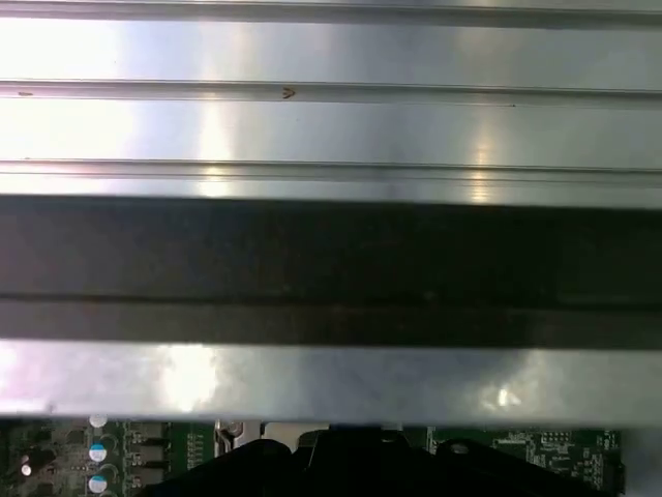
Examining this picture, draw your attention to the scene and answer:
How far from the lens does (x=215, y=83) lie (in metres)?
0.204

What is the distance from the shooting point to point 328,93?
0.206 m

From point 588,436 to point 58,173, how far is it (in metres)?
0.289

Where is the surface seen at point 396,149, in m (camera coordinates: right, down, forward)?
(0.035, -0.053, 0.211)

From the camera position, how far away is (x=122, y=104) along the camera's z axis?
207 millimetres

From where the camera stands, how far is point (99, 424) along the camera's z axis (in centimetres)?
18.1

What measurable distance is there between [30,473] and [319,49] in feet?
0.787

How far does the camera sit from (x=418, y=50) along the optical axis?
0.203 metres

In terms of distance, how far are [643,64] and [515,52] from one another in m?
0.064

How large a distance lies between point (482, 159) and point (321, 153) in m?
0.083

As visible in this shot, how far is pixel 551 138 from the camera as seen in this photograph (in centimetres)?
21.0

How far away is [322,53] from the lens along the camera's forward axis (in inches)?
8.00

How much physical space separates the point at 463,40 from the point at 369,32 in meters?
0.047

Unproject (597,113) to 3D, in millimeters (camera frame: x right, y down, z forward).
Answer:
(138, -72, 208)

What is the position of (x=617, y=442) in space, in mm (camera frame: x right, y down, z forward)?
(133, 87, 186)

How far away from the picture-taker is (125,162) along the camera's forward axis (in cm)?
20.9

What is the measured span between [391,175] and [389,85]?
0.044m

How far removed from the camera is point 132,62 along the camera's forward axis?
20.3 cm
